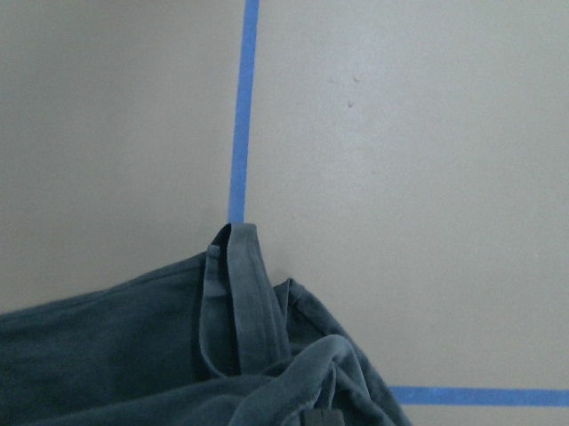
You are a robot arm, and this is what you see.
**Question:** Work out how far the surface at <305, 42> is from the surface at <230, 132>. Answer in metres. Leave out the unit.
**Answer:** 0.09

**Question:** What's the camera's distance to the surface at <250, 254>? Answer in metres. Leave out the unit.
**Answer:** 0.23

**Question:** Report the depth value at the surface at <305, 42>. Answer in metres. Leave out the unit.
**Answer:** 0.30

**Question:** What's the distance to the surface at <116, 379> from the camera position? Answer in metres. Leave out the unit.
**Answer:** 0.21

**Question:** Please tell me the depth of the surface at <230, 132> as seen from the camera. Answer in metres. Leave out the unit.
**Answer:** 0.27

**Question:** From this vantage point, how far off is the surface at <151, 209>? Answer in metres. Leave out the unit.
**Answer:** 0.25

